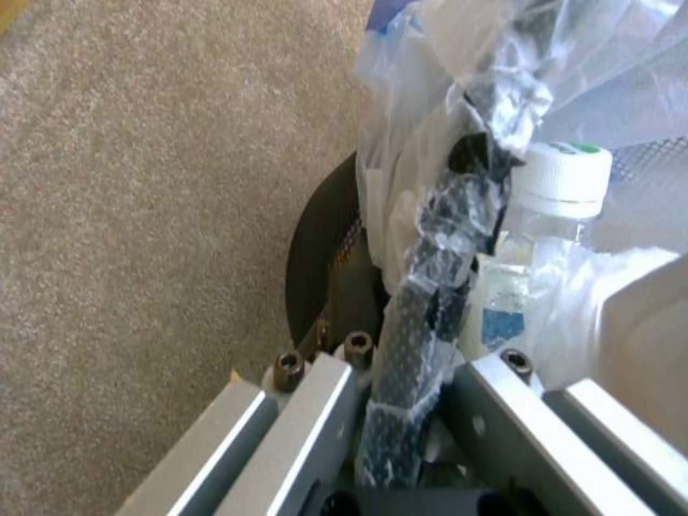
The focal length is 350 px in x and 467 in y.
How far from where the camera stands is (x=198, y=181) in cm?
32.0

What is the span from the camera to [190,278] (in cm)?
30.6

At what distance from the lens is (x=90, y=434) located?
0.866 ft

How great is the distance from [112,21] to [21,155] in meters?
0.116

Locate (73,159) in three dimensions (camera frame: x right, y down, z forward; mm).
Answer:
(-222, -63, 284)

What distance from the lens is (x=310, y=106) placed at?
375 mm

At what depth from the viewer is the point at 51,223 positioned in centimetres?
27.3

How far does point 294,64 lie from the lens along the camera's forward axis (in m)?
0.374

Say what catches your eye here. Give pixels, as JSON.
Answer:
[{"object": "capped plastic bottle", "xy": [552, 193]}]

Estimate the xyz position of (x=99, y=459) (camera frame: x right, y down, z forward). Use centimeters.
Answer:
(-18.6, 11.4, 26.4)

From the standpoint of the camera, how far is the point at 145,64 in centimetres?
31.5

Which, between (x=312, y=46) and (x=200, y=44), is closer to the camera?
(x=200, y=44)

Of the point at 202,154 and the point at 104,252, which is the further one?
the point at 202,154

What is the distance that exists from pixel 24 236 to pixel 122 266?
0.069m

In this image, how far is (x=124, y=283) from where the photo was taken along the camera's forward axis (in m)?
0.286

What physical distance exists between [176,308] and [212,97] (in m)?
0.155

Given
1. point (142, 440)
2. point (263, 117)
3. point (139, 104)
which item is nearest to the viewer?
point (142, 440)
